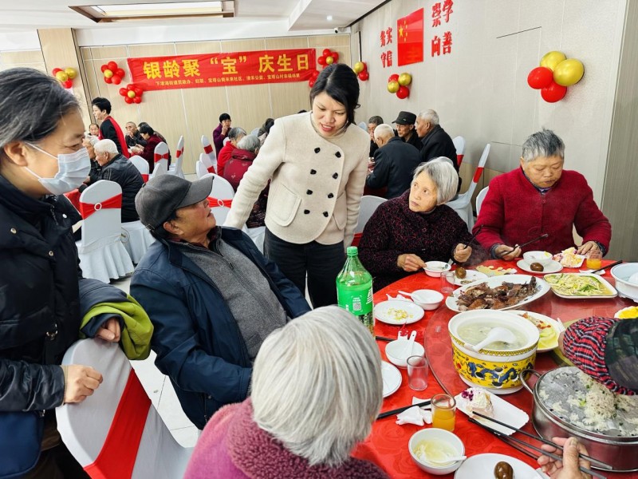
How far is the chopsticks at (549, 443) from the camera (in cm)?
84.0
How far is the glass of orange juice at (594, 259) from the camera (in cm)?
179.0
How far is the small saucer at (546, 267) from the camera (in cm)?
180.2
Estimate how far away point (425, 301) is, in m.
1.539
